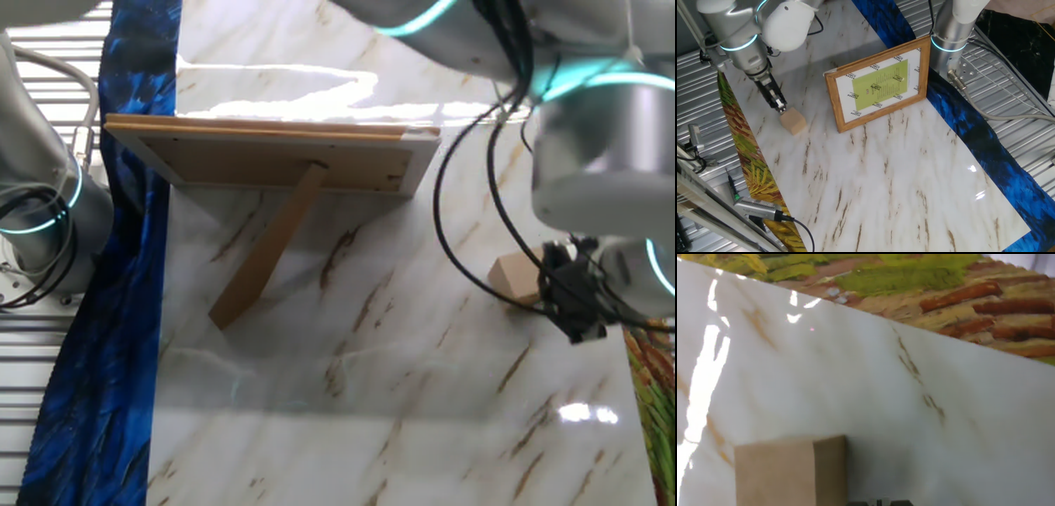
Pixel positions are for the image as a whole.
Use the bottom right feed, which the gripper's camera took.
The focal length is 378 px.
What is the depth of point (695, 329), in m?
0.337
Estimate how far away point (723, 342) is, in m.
0.330
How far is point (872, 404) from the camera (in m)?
0.299
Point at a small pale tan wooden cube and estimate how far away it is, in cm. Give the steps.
Location: (789, 482)
Endpoints: (736, 489), (847, 480)
Apparent size = √((847 - 736)² + (489 - 480)²) = 111 px
Physical size ≈ 8.0 cm
Distance from the camera = focal length × physical size / apparent size = 378 × 8.0 / 111 = 27.2 cm
